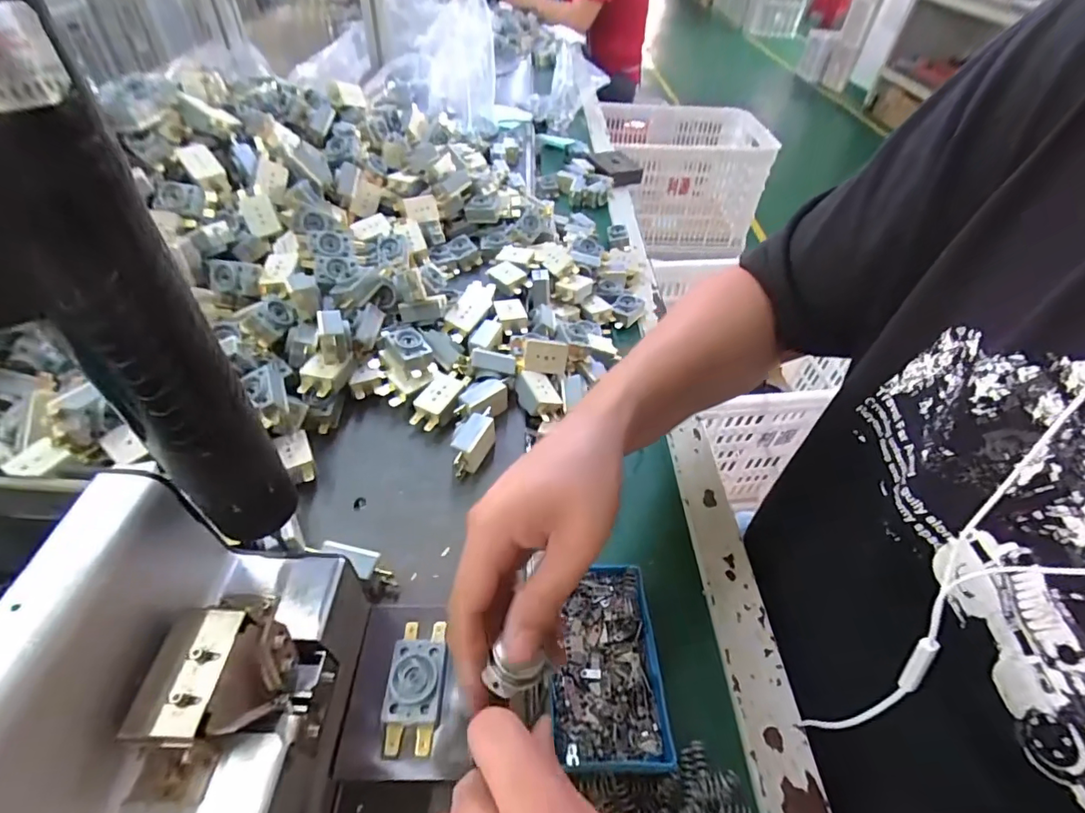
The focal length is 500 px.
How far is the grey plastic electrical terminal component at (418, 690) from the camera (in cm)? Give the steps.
Endpoints: (412, 620), (395, 759)
Real size ≈ 7.1 cm
Apparent size = √((412 - 395)² + (759 - 620)²) = 140 px
Depth = focal length · real size / apparent size = 500 · 7.1 / 140 = 25.4 cm
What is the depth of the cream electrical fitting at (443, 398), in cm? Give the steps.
Endpoints: (452, 373), (423, 430)
Real size ≈ 5.3 cm
Apparent size = √((452 - 423)² + (430 - 373)²) = 64 px
Depth = focal length · real size / apparent size = 500 · 5.3 / 64 = 41.4 cm
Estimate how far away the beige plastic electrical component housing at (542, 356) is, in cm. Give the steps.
Endpoints: (522, 355), (568, 355)
Real size ≈ 4.1 cm
Apparent size = 568 - 522 = 46 px
Depth = focal length · real size / apparent size = 500 · 4.1 / 46 = 44.6 cm
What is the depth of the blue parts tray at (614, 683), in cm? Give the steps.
Endpoints: (594, 565), (625, 774)
Real size ≈ 13.1 cm
Apparent size = √((625 - 594)² + (774 - 565)²) = 211 px
Depth = focal length · real size / apparent size = 500 · 13.1 / 211 = 31.0 cm
